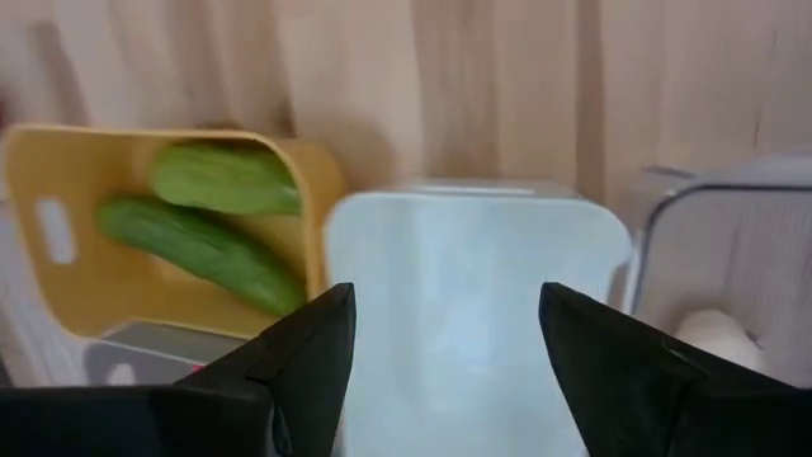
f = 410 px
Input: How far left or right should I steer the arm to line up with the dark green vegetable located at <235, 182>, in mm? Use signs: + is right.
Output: -118
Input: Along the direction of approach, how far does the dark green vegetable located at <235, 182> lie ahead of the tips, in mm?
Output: 151
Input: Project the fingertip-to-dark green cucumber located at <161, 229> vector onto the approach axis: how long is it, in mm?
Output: 169
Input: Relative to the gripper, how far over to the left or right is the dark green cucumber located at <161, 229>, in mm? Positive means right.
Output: -183
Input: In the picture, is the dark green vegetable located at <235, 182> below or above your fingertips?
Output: above
